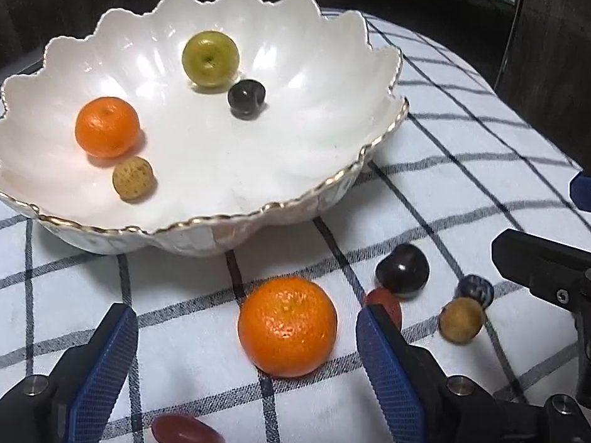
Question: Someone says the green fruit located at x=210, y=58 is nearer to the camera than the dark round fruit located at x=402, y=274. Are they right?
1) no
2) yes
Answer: 1

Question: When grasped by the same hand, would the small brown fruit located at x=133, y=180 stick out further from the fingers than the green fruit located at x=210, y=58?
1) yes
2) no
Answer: 2

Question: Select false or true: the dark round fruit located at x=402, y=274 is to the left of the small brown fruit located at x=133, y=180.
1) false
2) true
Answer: 1

